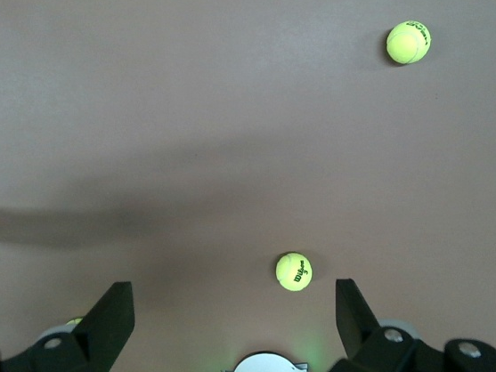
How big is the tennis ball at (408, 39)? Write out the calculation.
Physical span: about 6.7 cm
Edge pixels: (408, 20), (408, 63)
Span in the image = 63 - 20 = 43 px
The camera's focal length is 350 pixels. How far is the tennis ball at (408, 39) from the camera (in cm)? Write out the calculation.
Distance from the camera = focal length * physical span / span in the image = 350 * 6.7 / 43 = 54.5 cm
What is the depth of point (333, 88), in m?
0.61
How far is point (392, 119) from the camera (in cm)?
62.5
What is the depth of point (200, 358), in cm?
74.5
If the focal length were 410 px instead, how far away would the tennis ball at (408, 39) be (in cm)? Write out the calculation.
Distance from the camera = focal length * physical span / span in the image = 410 * 6.7 / 43 = 63.9 cm
